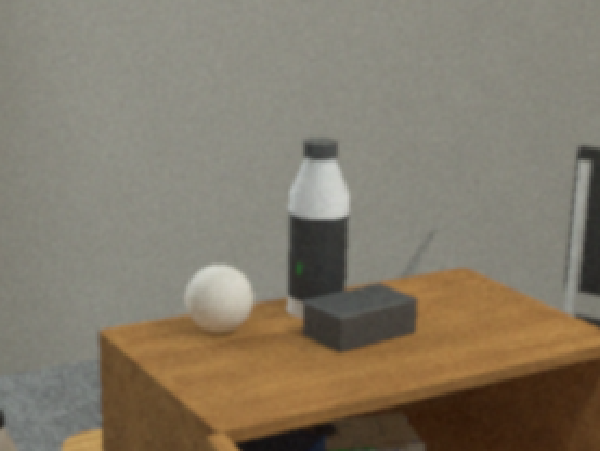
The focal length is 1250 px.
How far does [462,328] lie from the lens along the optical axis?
3.562 ft

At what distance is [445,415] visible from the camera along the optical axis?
125.5 centimetres

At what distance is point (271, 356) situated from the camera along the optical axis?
39.93 inches

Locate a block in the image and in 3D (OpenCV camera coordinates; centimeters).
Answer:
(360, 317), at (5.0, 7.6, 102.6)

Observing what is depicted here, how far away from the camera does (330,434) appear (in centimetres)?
114.3

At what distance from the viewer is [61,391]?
167.3 centimetres

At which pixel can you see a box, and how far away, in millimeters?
[369,447], 1119 millimeters
